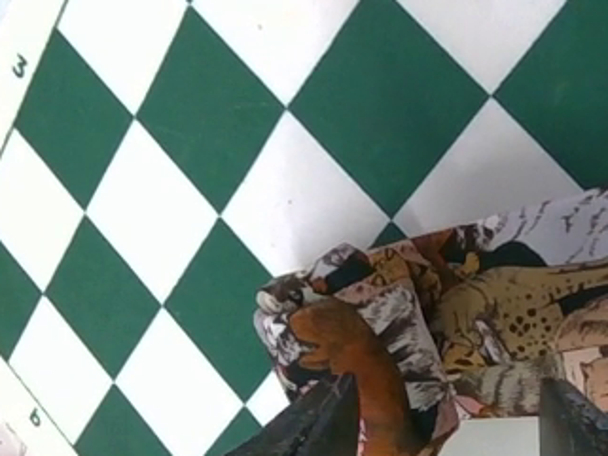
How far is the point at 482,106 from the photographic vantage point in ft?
0.551

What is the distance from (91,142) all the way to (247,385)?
8.1cm

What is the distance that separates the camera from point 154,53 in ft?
0.732

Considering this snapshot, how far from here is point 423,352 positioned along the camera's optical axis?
0.150 meters

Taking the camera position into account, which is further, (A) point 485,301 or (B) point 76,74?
(B) point 76,74

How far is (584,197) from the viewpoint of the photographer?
0.147 m

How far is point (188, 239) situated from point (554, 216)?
0.359 ft

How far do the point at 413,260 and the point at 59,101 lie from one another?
12.6cm

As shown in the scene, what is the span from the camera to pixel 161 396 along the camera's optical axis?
0.248 metres

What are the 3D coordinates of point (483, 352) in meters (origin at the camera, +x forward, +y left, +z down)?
(0.168, -0.038, 0.026)

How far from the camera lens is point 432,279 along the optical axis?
0.172 meters

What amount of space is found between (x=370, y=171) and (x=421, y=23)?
35 mm

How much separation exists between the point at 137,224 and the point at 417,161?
0.306ft

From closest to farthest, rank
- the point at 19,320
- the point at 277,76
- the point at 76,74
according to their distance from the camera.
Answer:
the point at 277,76, the point at 76,74, the point at 19,320

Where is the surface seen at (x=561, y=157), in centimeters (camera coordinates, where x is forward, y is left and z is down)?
(15.9, -5.2, -1.4)

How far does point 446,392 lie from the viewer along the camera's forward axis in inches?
6.23

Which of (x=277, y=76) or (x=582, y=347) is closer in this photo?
(x=582, y=347)

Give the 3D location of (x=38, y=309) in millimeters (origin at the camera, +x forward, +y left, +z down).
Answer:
(276, 82, 27)

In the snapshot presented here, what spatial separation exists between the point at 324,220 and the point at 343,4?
0.050m

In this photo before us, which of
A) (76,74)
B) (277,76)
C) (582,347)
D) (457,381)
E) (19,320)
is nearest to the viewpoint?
(582,347)

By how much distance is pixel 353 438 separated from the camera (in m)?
0.133

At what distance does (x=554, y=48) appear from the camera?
156mm

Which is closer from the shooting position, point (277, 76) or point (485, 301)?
point (485, 301)
